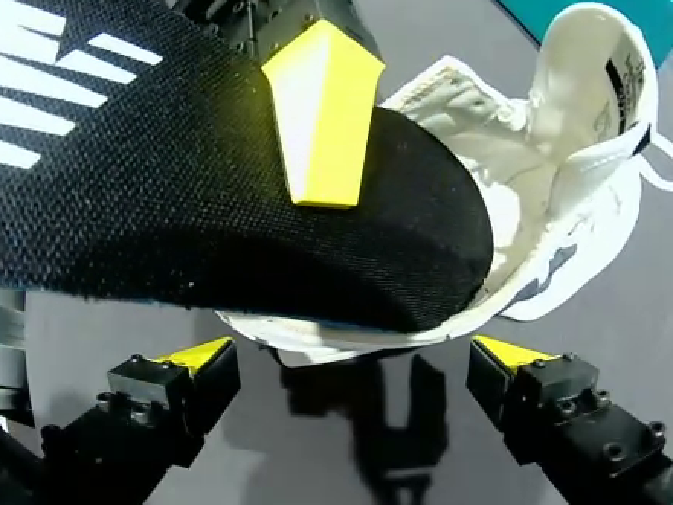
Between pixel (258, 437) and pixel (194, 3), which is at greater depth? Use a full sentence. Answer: Of pixel (258, 437) and pixel (194, 3), the more remote from the camera is pixel (258, 437).
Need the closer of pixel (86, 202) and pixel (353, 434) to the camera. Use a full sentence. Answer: Checking pixel (86, 202) against pixel (353, 434), the one with less depth is pixel (86, 202).
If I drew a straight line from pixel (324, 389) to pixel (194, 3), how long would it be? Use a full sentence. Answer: Pixel (324, 389) and pixel (194, 3) are 208 millimeters apart.
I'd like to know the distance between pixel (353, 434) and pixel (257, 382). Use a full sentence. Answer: The vector from pixel (353, 434) to pixel (257, 382) has a length of 67 millimeters.
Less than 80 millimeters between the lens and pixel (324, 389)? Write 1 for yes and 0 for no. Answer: 0
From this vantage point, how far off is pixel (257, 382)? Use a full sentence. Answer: Judging by eye, pixel (257, 382) is 188 millimeters from the camera.
